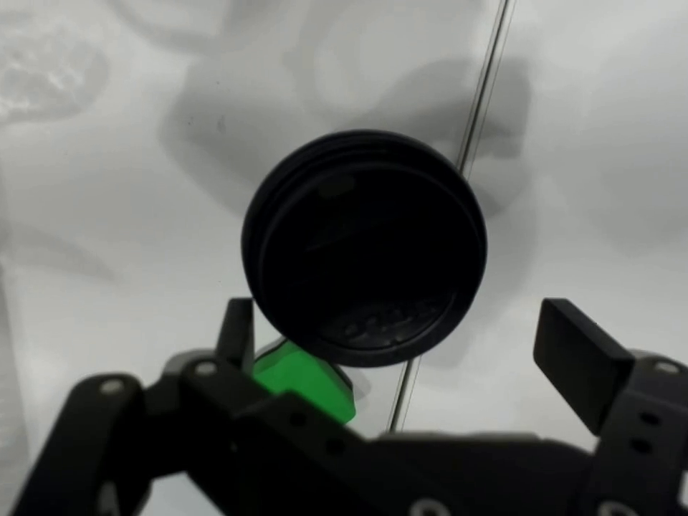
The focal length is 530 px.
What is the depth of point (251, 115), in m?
0.24
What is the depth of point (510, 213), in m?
0.27
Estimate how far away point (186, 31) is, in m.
0.23
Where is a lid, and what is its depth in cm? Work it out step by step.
Position in the image: (365, 247)
Edge pixels: (262, 182), (466, 311)
Size in pixels = √((466 - 262)² + (311 - 182)²) = 241 px
Real size ≈ 7.6 cm
Depth = focal length × real size / size in pixels = 530 × 7.6 / 241 = 16.7 cm
